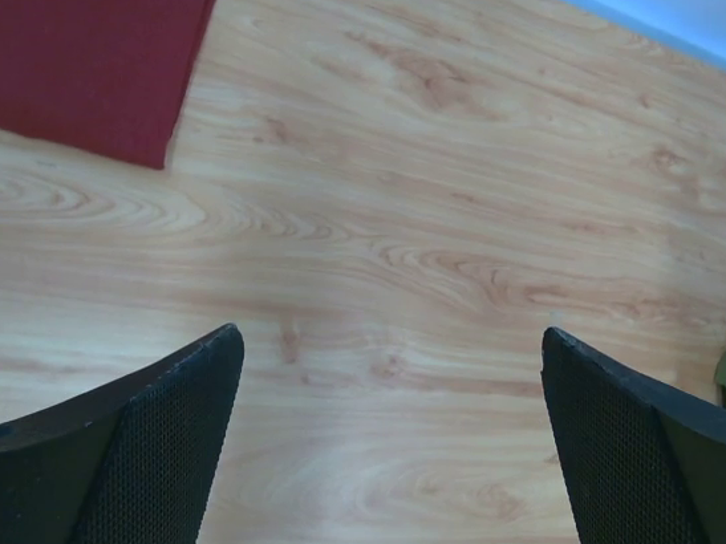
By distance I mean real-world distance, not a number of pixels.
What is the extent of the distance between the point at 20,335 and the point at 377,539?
31.0 cm

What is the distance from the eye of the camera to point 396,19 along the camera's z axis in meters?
0.499

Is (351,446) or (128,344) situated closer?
(128,344)

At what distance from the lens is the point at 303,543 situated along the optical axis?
0.408 metres

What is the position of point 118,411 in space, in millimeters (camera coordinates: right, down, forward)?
(-40, 23, 87)

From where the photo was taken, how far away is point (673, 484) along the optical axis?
76 mm

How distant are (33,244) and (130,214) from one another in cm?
6.7

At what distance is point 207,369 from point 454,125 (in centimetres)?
43.4

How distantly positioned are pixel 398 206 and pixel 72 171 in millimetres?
261

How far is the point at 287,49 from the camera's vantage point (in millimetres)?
459

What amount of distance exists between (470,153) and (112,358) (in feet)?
1.183

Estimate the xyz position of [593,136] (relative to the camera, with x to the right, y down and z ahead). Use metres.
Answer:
(0.258, -0.152, 0.562)

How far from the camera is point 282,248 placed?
0.434 m

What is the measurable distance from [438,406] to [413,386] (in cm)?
3.1

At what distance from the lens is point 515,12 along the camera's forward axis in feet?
1.801

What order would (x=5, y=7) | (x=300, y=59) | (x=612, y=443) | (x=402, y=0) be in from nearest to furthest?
(x=612, y=443) < (x=5, y=7) < (x=300, y=59) < (x=402, y=0)

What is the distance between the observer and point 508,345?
0.491 m

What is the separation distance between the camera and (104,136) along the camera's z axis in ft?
1.225

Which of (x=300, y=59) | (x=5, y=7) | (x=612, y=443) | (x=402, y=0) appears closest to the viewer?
(x=612, y=443)

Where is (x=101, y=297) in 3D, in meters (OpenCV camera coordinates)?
(-0.190, 0.019, 0.387)

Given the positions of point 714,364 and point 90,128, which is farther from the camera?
point 714,364

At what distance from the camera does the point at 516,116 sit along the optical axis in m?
0.530
